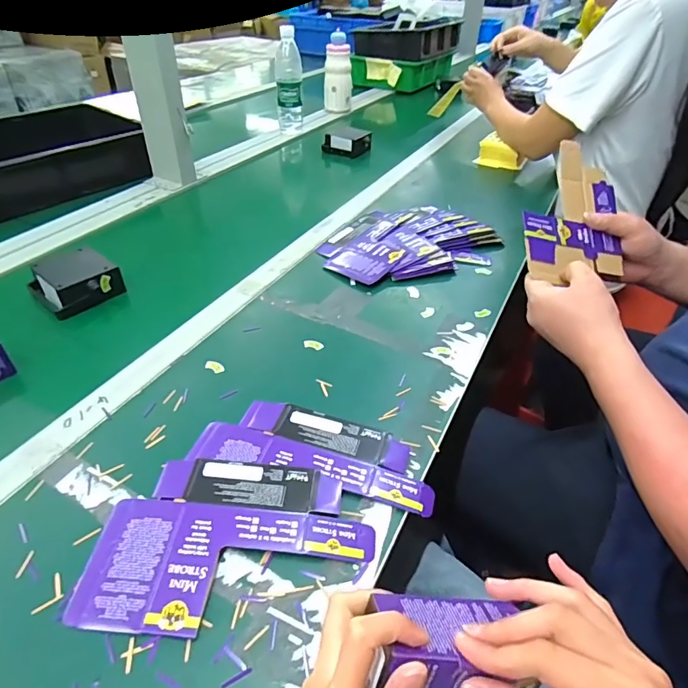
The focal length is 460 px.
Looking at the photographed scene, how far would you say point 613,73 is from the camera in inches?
29.97

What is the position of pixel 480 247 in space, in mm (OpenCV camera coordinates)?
(217, -153, 735)

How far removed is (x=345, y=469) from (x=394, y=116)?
148.9 cm

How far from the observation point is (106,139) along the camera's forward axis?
34.85 inches

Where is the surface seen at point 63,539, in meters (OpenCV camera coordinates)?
(-0.220, 0.153, 0.362)

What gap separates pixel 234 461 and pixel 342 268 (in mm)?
344

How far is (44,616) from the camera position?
324mm

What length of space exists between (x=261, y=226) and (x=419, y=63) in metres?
0.84

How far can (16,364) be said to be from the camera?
1.719ft

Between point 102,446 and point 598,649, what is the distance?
40.6 centimetres

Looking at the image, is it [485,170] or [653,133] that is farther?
[485,170]

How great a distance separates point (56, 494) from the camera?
39.2 centimetres

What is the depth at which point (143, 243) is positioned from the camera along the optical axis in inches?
32.63

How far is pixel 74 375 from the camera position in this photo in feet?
1.75

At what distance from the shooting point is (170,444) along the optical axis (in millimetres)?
435

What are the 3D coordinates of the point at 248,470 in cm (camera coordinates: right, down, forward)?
(-8.4, 11.1, 40.6)

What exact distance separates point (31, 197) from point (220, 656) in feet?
2.76

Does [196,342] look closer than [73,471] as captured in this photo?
No

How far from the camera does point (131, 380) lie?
496 mm

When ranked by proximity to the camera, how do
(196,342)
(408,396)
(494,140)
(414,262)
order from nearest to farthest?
(408,396)
(196,342)
(414,262)
(494,140)

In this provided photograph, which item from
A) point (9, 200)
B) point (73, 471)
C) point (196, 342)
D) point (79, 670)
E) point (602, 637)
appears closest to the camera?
point (602, 637)

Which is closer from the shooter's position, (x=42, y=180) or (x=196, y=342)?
(x=196, y=342)

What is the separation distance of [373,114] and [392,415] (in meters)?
1.44
